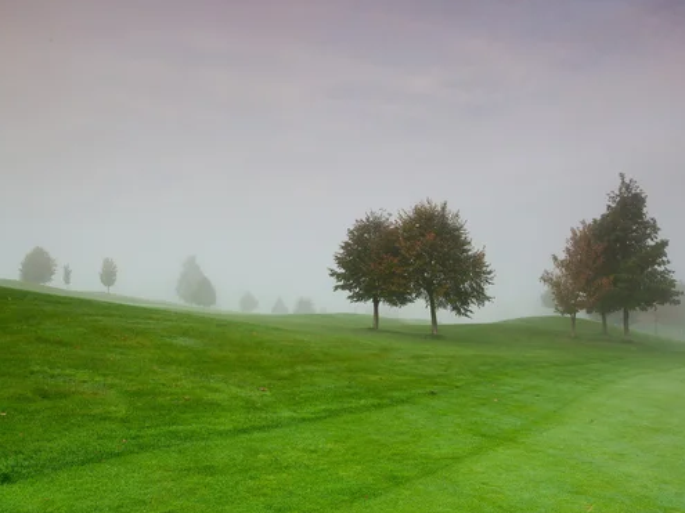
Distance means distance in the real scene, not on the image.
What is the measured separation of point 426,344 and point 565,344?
66.7 ft

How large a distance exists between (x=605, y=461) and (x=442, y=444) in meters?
4.46

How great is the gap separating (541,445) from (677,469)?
3.34 metres

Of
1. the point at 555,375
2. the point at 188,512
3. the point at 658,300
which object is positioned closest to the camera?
the point at 188,512

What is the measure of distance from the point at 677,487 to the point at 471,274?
124 ft

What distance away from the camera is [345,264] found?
5197 cm

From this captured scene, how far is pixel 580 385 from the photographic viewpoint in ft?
83.4

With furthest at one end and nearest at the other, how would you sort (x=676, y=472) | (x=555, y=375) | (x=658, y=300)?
(x=658, y=300) → (x=555, y=375) → (x=676, y=472)

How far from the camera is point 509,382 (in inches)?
944

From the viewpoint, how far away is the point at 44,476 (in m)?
9.22

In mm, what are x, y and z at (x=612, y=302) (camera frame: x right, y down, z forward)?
(34374, 5867, 58132)

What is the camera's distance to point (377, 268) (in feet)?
160

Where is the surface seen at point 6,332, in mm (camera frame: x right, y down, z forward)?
(-14008, 3187, 18413)

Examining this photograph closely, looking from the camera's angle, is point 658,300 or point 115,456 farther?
point 658,300

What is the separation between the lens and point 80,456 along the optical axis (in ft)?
33.4

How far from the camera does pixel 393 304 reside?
163 ft

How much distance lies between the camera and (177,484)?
9189 mm

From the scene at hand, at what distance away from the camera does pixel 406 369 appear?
24.2 meters

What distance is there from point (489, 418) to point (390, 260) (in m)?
32.5

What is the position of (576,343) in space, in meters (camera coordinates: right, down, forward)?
(26.11, 9.78, 50.91)

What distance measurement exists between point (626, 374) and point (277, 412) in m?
27.8

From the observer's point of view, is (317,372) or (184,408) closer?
(184,408)
